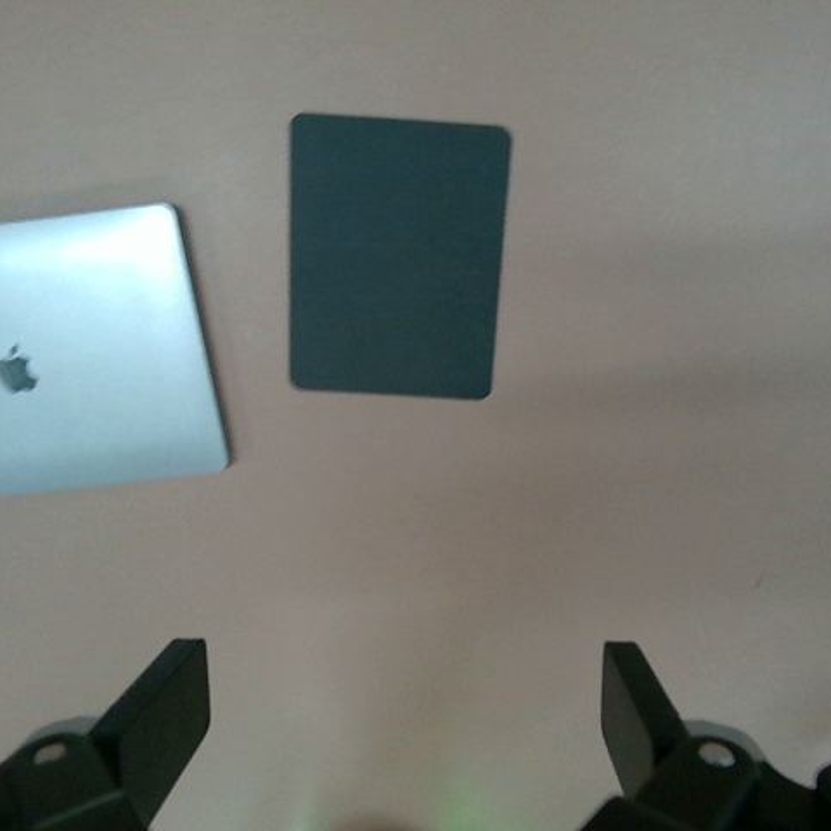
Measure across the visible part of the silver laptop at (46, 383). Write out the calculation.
Physical size ≈ 21.4 cm
Endpoints: (28, 222), (58, 489)
Size in pixels = sqrt((58 - 28)^2 + (489 - 222)^2) = 269 px
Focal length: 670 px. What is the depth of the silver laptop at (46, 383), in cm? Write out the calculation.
Distance from the camera = focal length * physical size / size in pixels = 670 * 21.4 / 269 = 53.3 cm
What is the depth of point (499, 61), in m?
0.481
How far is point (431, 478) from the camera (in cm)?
57.1
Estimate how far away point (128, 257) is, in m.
0.504
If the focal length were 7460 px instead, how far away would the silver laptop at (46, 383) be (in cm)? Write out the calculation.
Distance from the camera = focal length * physical size / size in pixels = 7460 * 21.4 / 269 = 593.5 cm
